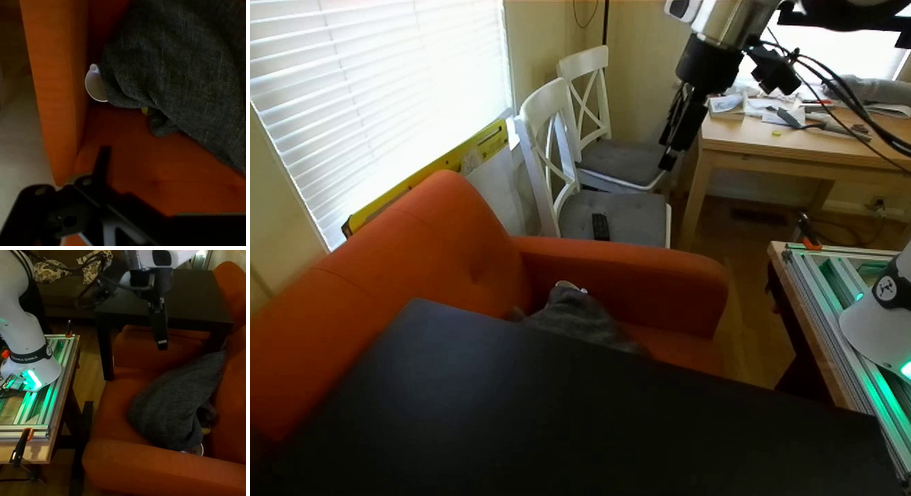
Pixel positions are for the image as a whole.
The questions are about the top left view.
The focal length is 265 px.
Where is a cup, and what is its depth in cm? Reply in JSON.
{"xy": [94, 85], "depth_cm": 62.4}
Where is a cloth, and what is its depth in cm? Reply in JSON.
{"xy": [187, 55], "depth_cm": 53.5}
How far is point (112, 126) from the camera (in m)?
0.682
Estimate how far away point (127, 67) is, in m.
0.545
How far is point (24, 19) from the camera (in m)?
0.429
